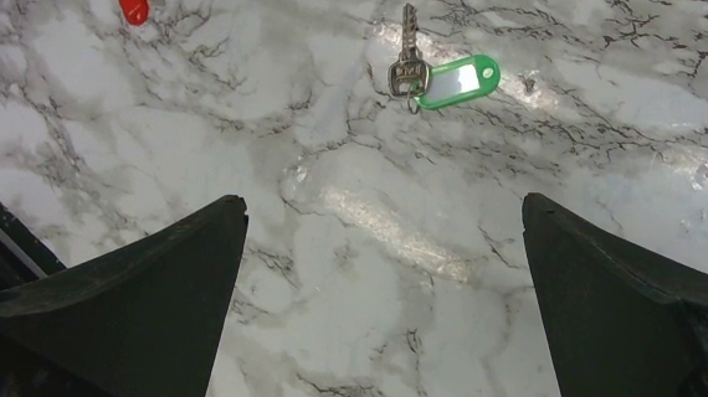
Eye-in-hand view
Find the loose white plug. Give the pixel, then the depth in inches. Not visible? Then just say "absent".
absent

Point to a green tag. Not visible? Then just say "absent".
<462, 80>

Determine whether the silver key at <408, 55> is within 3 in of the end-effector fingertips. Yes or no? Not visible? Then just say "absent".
no

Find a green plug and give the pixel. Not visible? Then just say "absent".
absent

